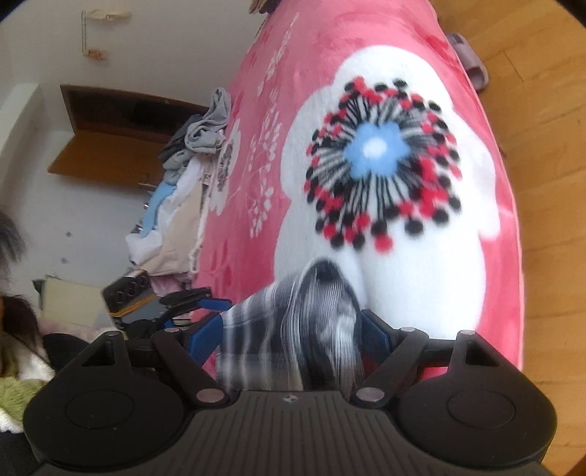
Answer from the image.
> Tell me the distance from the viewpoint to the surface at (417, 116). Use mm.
Approx. 153 millimetres.
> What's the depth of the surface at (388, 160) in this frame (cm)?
Approx. 15.4 centimetres.
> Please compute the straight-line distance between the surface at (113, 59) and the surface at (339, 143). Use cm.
Approx. 219.3 centimetres.
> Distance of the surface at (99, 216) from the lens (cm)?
Approx. 218.9 centimetres.
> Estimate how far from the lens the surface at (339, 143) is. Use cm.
Approx. 18.1 centimetres.
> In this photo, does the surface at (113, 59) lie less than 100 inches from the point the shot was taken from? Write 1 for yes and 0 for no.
1
